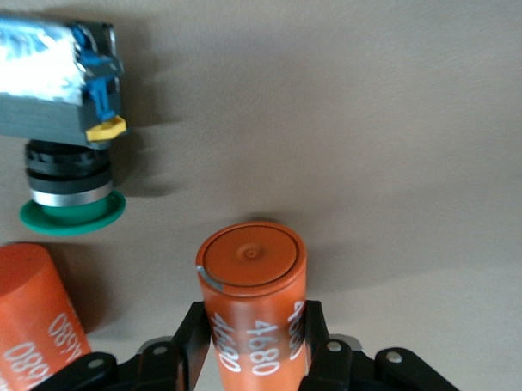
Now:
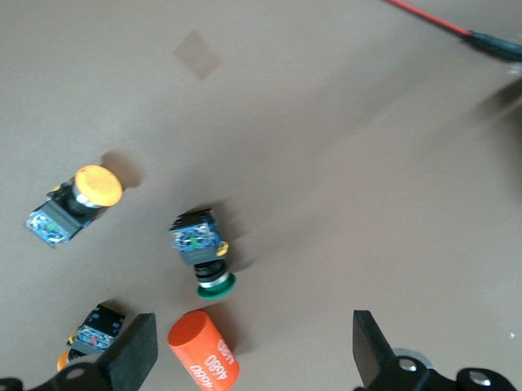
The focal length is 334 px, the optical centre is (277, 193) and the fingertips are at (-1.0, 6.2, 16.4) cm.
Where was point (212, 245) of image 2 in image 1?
[78, 104]
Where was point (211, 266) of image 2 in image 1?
[65, 158]
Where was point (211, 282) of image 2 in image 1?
[62, 196]
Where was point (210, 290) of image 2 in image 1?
[54, 212]
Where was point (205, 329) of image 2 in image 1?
[29, 287]
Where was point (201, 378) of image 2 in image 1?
out of view
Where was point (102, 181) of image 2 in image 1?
out of view
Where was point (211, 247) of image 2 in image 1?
[74, 107]
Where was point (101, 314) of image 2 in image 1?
out of view
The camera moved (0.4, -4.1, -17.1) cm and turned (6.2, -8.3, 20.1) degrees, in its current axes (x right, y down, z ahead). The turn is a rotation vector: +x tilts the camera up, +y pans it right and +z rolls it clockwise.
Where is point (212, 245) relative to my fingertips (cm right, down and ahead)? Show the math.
In image 1: (78, 104)
Lens distortion: small
Corrected for the turn = (78, 104) rotated by (-6.2, 8.3, -20.1) degrees = (129, 205)
Shift in x = 129 - 212 = -83 px
Pixels from centre = 129 - 277 = -148 px
Depth = (focal length * move right - pixels from centre * move ahead) / shift = (334 * 0.4 - (-148) * (-17.1)) / (-83) = (133.6 - 2530.8) / (-83) = -2397.2 / (-83) = 28.9 cm
Right of the camera = (x - centre x) * depth / focal length = (212 - 277) * 28.9 / 334 = -5.6 cm
Down from the camera = (y - centre y) * depth / focal length = (245 - 193) * 28.9 / 334 = 4.5 cm
From the fingertips = (right, down, depth) - fingertips = (-5.6, 4.5, 28.9) - (-1.0, 6.2, 16.4) = (-4.6, -1.7, 12.5) cm
Between the fingers? no
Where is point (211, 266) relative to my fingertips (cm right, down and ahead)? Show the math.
In image 1: (65, 158)
Lens distortion: small
Corrected for the turn = (65, 158) rotated by (-6.2, 8.3, -20.1) degrees = (133, 256)
Shift in x = 133 - 211 = -78 px
Pixels from centre = 133 - 277 = -144 px
Depth = (focal length * move right - pixels from centre * move ahead) / shift = (334 * 0.4 - (-144) * (-17.1)) / (-78) = (133.6 - 2462.4) / (-78) = -2328.8 / (-78) = 29.9 cm
Right of the camera = (x - centre x) * depth / focal length = (211 - 277) * 29.9 / 334 = -5.9 cm
Down from the camera = (y - centre y) * depth / focal length = (266 - 193) * 29.9 / 334 = 6.5 cm
From the fingertips = (right, down, depth) - fingertips = (-5.9, 6.5, 29.9) - (-1.0, 6.2, 16.4) = (-4.9, 0.3, 13.5) cm
Between the fingers? no
